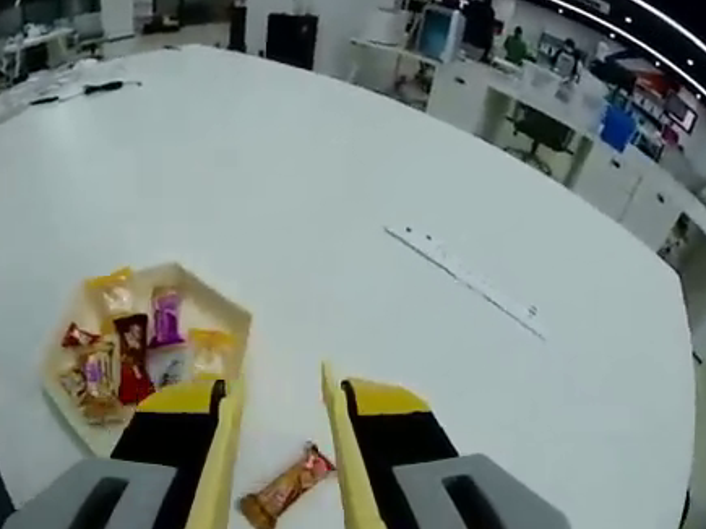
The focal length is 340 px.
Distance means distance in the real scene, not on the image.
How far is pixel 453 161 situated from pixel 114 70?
131.0cm

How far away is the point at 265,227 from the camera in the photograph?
0.467 m

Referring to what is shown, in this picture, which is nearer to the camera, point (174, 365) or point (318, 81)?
point (174, 365)

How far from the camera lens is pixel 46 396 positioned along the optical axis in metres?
0.215

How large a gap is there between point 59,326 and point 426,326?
406 mm

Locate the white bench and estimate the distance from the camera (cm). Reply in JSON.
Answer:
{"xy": [309, 208], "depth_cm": 51.9}

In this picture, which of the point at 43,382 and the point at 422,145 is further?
the point at 422,145

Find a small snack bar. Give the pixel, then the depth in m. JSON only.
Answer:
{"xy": [288, 485], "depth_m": 0.232}

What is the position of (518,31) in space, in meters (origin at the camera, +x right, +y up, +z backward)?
(3.327, 4.065, -4.729)

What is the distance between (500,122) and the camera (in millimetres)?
2607

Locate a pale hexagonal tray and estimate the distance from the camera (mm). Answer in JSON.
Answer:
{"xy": [219, 309], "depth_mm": 328}

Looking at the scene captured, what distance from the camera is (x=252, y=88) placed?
92.2 cm

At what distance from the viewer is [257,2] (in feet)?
7.839

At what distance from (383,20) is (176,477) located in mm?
2783

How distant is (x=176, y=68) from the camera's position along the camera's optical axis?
1.030 meters

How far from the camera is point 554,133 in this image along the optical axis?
2573mm

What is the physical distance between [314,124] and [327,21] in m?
2.180

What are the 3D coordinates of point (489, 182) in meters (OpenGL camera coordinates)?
(0.318, 0.176, -0.727)

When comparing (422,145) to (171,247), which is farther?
(422,145)

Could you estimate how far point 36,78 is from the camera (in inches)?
31.24
